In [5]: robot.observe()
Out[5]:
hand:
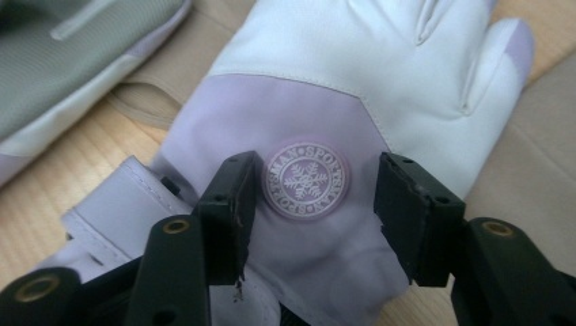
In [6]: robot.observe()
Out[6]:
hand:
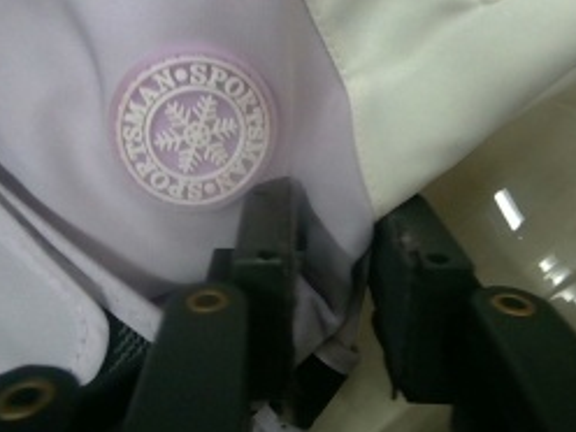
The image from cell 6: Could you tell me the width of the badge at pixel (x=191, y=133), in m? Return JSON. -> {"estimate_m": 0.026}
